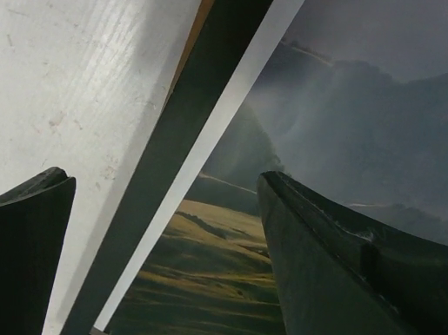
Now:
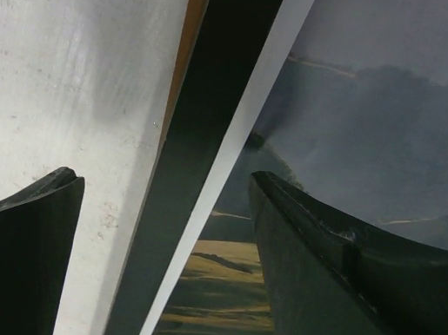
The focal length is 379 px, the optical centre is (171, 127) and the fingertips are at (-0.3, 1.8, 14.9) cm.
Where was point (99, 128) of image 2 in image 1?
[116, 83]
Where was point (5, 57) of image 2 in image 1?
[49, 10]
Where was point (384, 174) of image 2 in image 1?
[349, 158]
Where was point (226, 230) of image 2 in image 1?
[209, 193]
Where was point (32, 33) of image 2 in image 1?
out of view
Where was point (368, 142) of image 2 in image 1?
[338, 127]
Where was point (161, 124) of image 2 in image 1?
[168, 87]
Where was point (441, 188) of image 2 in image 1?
[395, 178]
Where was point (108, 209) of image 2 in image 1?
[109, 161]
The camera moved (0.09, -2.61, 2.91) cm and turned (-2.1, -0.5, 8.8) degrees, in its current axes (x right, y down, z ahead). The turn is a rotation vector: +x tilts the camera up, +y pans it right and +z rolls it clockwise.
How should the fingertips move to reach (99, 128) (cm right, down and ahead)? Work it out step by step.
In image 1: (116, 83)
Lens distortion: small
With the camera's turn undone = (116, 83) rotated by (2.1, 0.5, -8.8) degrees = (112, 78)
Shift in y = 78 − 128 = -50 px
Pixels from centre = 78 − 127 = -49 px
Depth = (focal length × move down − pixels from centre × move ahead) ÷ shift = (379 × (-2.61) − (-49) × 2.91) ÷ (-50) = (-989.19 − (-142.59)) ÷ (-50) = -846.6 ÷ (-50) = 16.9 cm
Right of the camera = (x − centre x) × depth ÷ focal length = (99 − 171) × 16.9 ÷ 379 = -3.2 cm
Down from the camera = (y − centre y) × depth ÷ focal length = (128 − 127) × 16.9 ÷ 379 = 0.0 cm
Offset = (right, down, depth) − fingertips = (-3.2, 0.0, 16.9) − (-0.3, 1.8, 14.9) = (-2.9, -1.8, 2.0) cm
Would closing now pinch that exact spot? no
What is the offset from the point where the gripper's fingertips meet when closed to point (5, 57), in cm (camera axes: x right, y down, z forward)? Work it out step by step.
In image 1: (49, 10)
Lens distortion: small
With the camera's turn undone = (49, 10) rotated by (2.1, 0.5, -8.8) degrees = (34, 15)
Shift in y = 15 − 57 = -42 px
Pixels from centre = 15 − 127 = -112 px
Depth = (focal length × move down − pixels from centre × move ahead) ÷ shift = (379 × (-2.61) − (-112) × 2.91) ÷ (-42) = (-989.19 − (-325.92)) ÷ (-42) = -663.27 ÷ (-42) = 15.8 cm
Right of the camera = (x − centre x) × depth ÷ focal length = (5 − 171) × 15.8 ÷ 379 = -6.9 cm
Down from the camera = (y − centre y) × depth ÷ focal length = (57 − 127) × 15.8 ÷ 379 = -2.9 cm
Offset = (right, down, depth) − fingertips = (-6.9, -2.9, 15.8) − (-0.3, 1.8, 14.9) = (-6.6, -4.7, 0.9) cm
Would closing now pinch that exact spot? no
